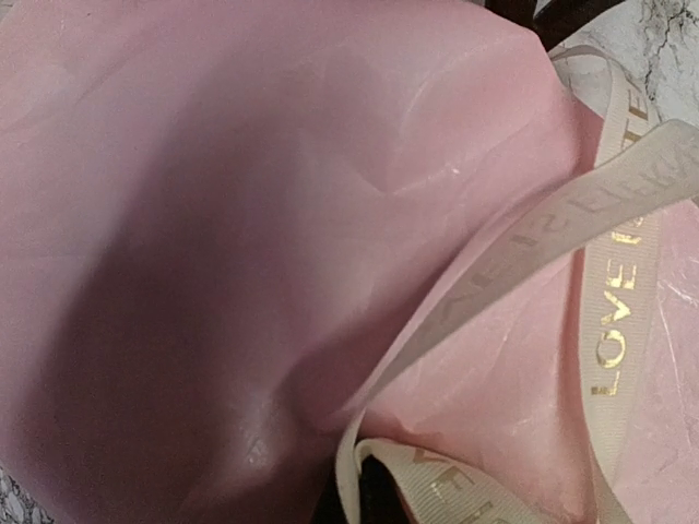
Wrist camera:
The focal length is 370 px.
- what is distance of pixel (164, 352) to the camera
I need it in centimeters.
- 8.3 centimeters
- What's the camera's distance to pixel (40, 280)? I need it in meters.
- 0.078 meters
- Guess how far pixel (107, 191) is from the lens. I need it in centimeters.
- 8.5 centimeters
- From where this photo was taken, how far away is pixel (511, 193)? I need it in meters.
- 0.084 meters
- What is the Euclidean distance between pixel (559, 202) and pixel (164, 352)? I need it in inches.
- 4.1 inches
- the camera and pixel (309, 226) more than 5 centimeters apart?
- yes
